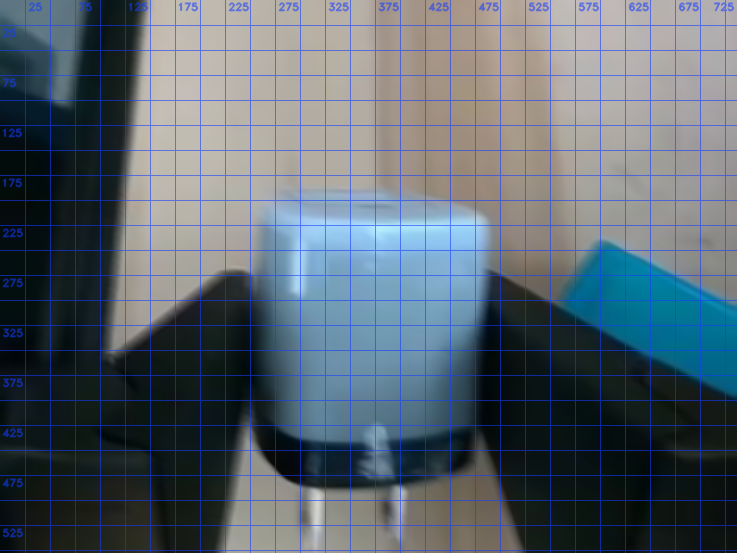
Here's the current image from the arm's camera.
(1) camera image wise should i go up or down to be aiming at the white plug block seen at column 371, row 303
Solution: Up
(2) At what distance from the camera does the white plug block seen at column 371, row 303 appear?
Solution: 3.3 inches
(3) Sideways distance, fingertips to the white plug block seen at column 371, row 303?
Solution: 0.1 inches to the left
